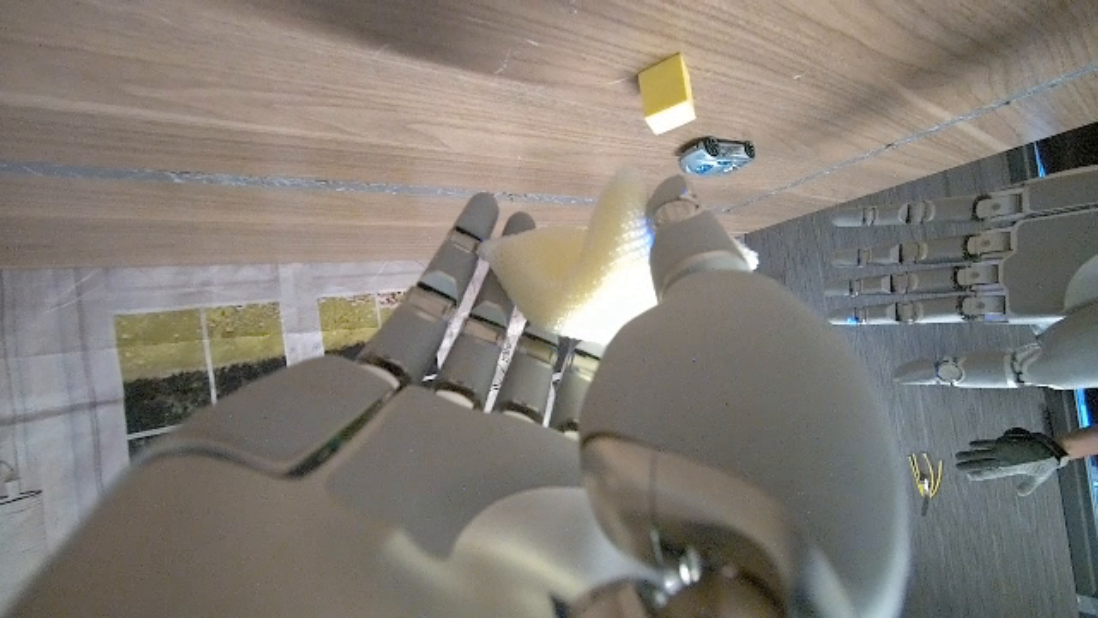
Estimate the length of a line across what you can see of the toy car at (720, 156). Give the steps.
Physical size ≈ 7.1 cm
Opposite edges: (676, 156), (754, 156)
Size in pixels = 754 - 676 = 78 px
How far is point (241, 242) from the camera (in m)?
0.391
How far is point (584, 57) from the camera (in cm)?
20.0
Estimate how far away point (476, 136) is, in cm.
25.8
